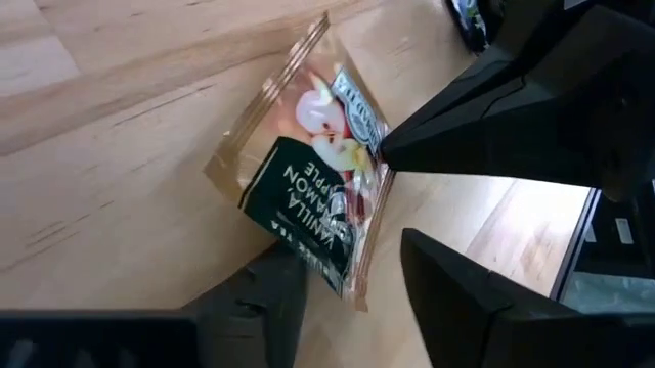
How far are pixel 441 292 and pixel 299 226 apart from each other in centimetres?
3.8

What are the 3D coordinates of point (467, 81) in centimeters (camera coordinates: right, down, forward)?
(4.8, -3.7, 11.6)

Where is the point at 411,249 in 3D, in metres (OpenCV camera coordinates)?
(0.024, 0.018, 0.095)

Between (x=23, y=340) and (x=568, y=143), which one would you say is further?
(x=568, y=143)

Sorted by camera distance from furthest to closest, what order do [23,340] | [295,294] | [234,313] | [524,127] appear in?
[524,127], [295,294], [234,313], [23,340]

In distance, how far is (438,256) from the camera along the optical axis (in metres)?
0.083

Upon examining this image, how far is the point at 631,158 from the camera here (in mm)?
97

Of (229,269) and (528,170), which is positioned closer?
(229,269)

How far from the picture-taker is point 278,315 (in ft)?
0.221

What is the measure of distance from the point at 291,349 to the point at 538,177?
95 mm

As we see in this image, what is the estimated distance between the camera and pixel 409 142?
0.110 m

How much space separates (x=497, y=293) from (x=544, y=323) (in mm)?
18

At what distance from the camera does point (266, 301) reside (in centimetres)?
6.1

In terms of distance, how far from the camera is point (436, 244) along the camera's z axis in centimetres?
9.1

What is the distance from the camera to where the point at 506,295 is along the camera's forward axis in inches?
2.51

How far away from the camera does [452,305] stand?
0.073 metres

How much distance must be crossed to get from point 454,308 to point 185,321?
5.8 centimetres

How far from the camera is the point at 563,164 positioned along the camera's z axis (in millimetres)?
106

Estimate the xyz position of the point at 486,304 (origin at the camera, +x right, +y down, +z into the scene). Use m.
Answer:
(0.029, 0.022, 0.062)

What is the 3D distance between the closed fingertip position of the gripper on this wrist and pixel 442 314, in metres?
0.038

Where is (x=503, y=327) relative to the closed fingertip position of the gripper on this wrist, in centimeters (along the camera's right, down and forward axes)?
(1.9, 0.5, -5.3)

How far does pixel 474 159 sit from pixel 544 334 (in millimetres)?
72

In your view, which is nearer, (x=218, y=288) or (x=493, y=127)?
(x=218, y=288)

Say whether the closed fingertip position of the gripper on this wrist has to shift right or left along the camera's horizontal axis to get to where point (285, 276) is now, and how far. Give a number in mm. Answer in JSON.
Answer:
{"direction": "left", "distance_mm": 20}

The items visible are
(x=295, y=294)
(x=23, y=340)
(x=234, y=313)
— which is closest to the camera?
(x=23, y=340)

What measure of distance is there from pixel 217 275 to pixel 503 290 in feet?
0.214
